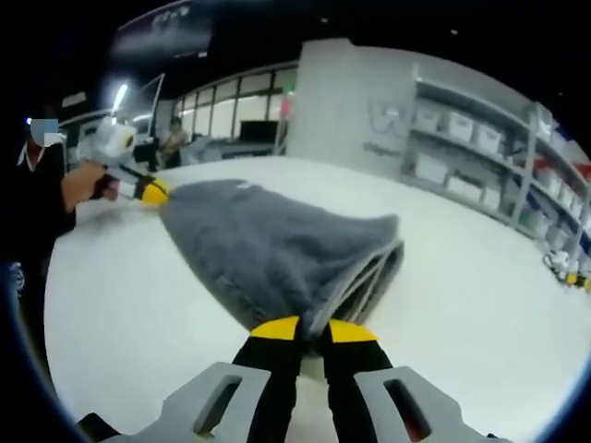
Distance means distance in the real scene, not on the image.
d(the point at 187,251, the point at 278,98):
3.97 m
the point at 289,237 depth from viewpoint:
0.18 m
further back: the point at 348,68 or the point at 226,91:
The point at 226,91
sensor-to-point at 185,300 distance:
0.13 m
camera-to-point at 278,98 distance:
3.15 m
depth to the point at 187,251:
0.18 m
